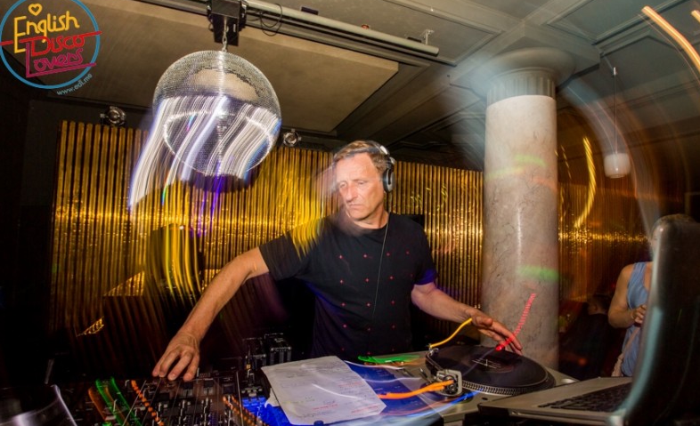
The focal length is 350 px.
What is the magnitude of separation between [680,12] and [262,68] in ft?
12.1

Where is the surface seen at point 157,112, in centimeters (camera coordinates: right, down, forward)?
(-114, -59, 206)

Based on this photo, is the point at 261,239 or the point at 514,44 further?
the point at 261,239

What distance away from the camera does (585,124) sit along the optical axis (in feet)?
18.0

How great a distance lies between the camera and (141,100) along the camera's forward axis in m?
4.71

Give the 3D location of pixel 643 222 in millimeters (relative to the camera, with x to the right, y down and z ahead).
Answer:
(6333, 211, 7605)

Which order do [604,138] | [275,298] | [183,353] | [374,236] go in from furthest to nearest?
[604,138], [275,298], [374,236], [183,353]

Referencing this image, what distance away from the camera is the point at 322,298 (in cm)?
193

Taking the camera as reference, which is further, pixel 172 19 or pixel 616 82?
pixel 616 82

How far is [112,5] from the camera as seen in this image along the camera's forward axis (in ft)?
8.97

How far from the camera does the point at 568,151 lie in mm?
6848

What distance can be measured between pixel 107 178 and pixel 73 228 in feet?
1.86

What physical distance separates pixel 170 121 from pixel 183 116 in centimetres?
8

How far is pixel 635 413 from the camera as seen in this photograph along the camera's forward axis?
604 millimetres

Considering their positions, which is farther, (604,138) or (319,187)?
(604,138)

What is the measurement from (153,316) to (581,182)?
8418 mm

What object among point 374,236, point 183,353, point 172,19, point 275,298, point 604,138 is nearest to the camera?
point 183,353

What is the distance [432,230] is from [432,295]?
2.83 metres

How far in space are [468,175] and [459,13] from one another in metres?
2.59

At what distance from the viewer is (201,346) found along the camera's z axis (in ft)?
8.80

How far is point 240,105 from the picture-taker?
213 centimetres

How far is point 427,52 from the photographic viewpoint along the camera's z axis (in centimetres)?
291

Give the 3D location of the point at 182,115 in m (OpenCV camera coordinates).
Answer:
(-1.05, -0.61, 2.20)
